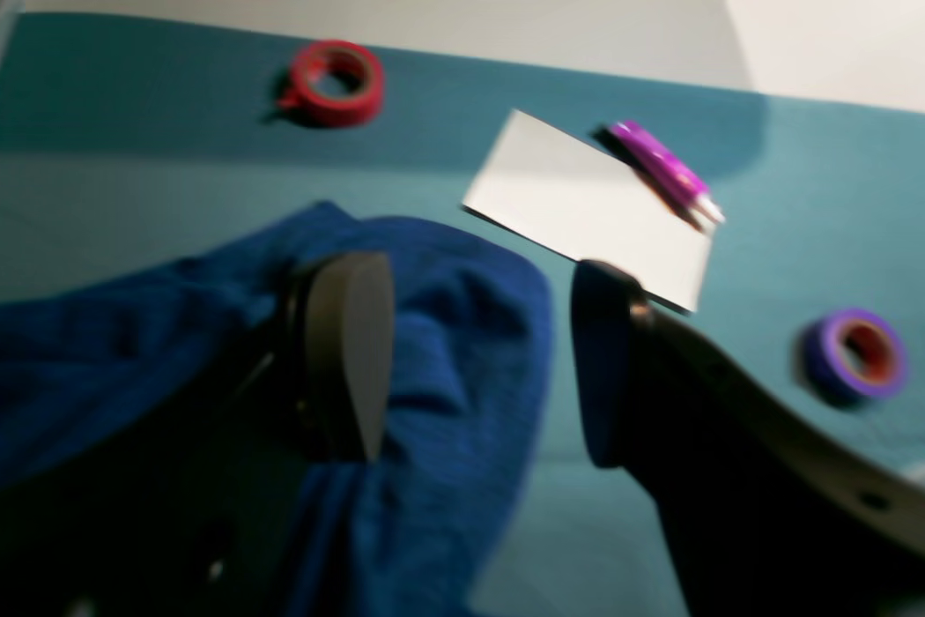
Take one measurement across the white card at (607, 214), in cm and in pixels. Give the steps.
True size ≈ 13.3 cm
Opposite edges: (488, 158), (706, 262)
Size in the image = sqrt((706 - 488)^2 + (262 - 158)^2) = 242 px
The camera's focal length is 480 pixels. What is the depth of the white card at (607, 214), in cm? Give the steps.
Distance = focal length * true size / size in the image = 480 * 13.3 / 242 = 26.4 cm
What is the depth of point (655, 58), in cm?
31.3
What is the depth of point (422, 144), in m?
0.261
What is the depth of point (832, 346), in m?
0.249
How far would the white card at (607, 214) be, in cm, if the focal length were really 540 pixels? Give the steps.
Distance = focal length * true size / size in the image = 540 * 13.3 / 242 = 29.7 cm
